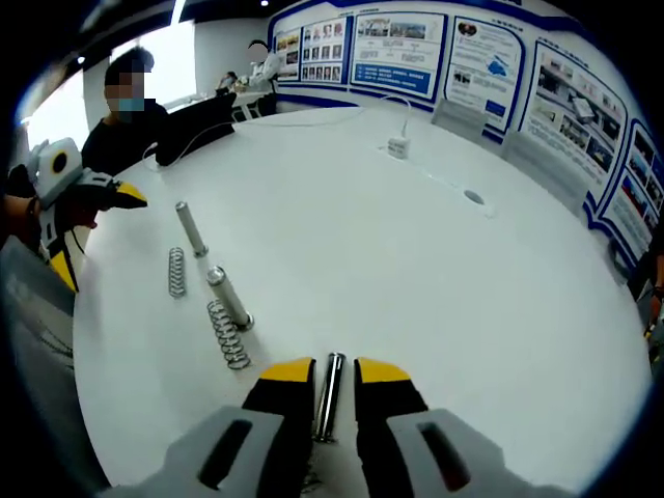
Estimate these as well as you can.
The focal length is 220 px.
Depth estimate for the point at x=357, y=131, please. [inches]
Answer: 19.8
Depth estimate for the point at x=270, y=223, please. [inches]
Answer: 8.8
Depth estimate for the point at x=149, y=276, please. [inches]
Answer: 6.4
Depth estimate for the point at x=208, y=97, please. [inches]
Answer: 92.3
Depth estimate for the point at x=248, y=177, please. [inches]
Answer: 11.6
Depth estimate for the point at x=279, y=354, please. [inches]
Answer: 5.2
